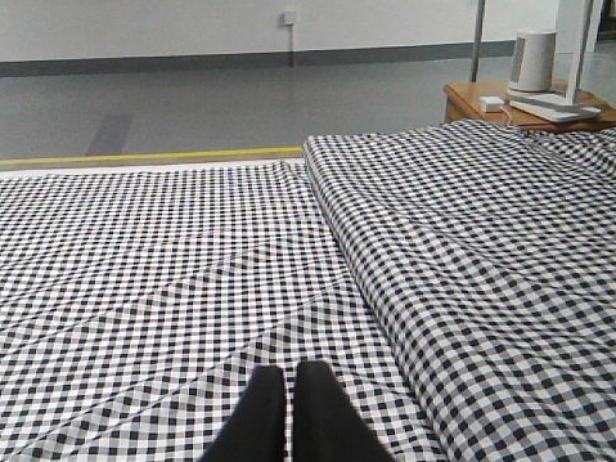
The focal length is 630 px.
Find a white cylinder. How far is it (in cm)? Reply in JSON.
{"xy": [531, 72], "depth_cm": 191.2}
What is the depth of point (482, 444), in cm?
61.7
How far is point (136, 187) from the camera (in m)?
1.41
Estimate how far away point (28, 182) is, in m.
1.44
